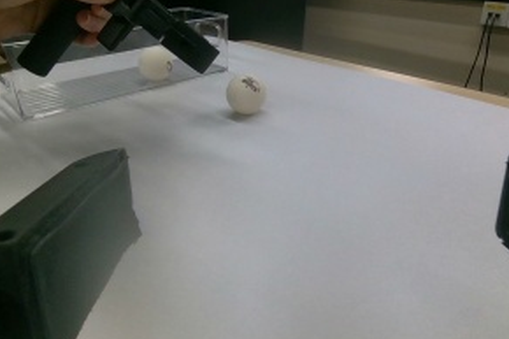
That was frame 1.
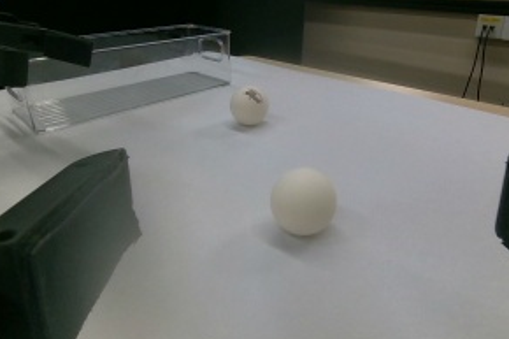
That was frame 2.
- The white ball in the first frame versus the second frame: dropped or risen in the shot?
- Risen
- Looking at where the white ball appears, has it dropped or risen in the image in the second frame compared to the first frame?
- Dropped
